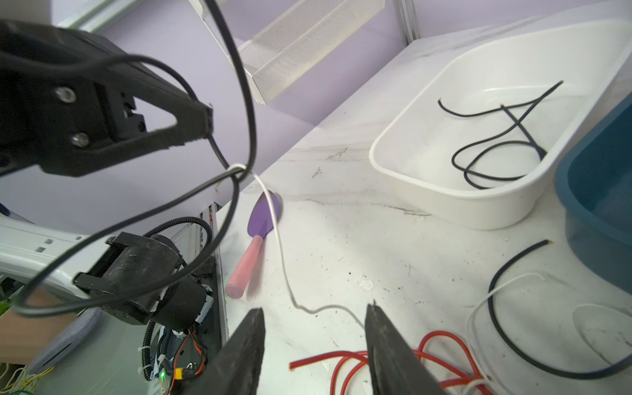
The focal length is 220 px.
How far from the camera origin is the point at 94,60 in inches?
4.09

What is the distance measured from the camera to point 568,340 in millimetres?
143

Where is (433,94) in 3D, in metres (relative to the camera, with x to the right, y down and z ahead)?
(0.170, -0.127, 0.310)

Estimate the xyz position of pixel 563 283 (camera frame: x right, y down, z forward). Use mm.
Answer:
(183, 63, 161)

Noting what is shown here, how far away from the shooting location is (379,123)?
436mm

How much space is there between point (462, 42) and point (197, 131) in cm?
58.6

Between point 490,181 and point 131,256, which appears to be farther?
point 131,256

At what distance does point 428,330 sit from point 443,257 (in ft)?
0.213

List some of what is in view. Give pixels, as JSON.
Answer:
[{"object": "thin white cable", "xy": [278, 239]}]

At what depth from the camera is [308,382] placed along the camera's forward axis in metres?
0.204

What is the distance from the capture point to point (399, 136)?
299 mm

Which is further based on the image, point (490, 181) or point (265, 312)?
point (265, 312)

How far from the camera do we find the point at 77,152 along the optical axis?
116 millimetres

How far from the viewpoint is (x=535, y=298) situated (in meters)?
0.164

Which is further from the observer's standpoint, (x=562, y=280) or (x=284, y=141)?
(x=284, y=141)

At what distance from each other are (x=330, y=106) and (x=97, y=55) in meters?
0.579

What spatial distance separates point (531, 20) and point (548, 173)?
0.426 m

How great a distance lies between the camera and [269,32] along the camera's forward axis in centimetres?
49.1
